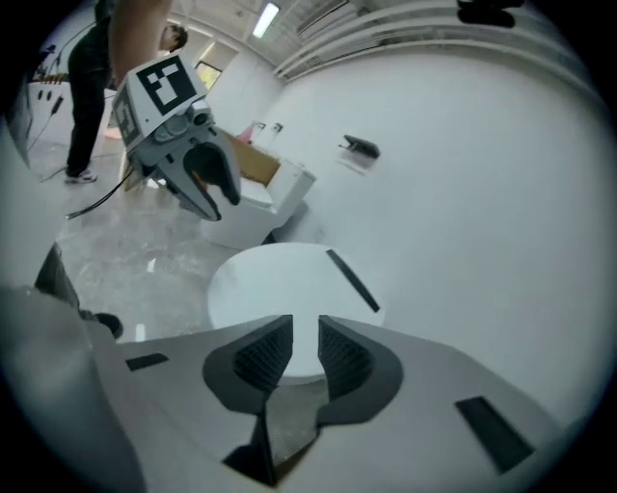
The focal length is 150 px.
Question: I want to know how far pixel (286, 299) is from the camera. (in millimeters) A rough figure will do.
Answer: Roughly 348 mm.

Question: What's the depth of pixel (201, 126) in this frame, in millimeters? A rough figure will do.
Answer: Roughly 124 mm.

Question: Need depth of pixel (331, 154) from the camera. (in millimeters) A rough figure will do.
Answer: Roughly 1085 mm.

